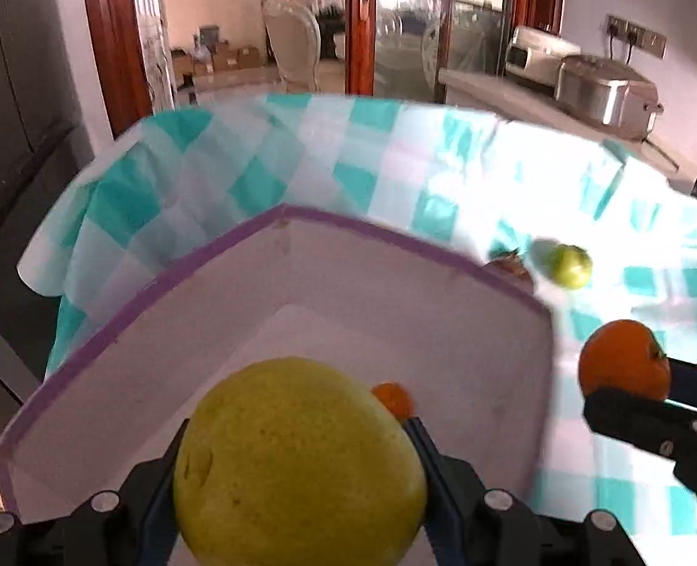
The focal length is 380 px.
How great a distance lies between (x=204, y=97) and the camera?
11.562 feet

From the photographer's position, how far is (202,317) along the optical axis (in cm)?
30.1

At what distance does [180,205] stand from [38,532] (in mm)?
290

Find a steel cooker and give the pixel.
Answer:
[606,89]

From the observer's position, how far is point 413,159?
0.476 meters

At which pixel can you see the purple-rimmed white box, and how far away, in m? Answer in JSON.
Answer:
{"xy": [355, 232], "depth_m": 0.323}

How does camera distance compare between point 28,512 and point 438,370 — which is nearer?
point 28,512

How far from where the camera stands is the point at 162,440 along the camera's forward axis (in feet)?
0.904

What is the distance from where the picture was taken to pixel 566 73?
822mm

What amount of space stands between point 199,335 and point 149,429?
93mm

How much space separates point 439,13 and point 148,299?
1455 mm

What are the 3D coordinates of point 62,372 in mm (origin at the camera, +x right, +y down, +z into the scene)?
(-180, 52, 188)

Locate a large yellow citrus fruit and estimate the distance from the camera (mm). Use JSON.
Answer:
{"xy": [298, 491], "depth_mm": 64}

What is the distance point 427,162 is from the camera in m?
0.476

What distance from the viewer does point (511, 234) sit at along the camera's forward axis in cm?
49.5

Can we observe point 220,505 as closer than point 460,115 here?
Yes

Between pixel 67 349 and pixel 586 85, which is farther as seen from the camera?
pixel 586 85

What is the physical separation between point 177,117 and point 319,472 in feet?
1.040

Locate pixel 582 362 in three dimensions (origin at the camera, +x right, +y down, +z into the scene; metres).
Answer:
(0.096, 0.028, 0.132)

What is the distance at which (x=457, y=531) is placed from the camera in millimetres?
68
